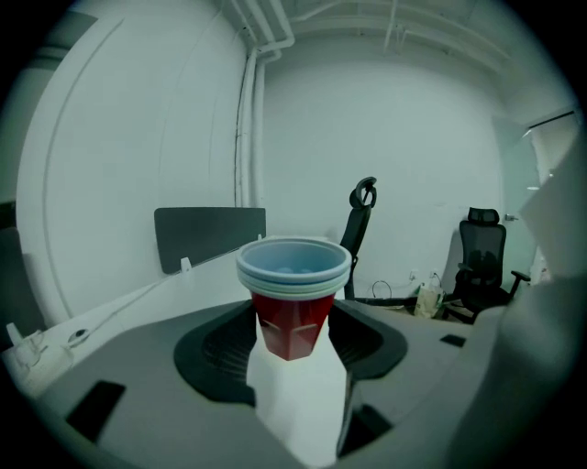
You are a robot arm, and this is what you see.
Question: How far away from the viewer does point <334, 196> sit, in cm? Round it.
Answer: 112 centimeters.

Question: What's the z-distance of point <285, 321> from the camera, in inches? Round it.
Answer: 3 inches.

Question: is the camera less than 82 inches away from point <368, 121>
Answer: Yes.

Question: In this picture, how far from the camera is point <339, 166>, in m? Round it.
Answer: 1.07 meters.

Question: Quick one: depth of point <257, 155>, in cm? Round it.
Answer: 104 centimeters.

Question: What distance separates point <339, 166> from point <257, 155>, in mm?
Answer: 696 millimeters.

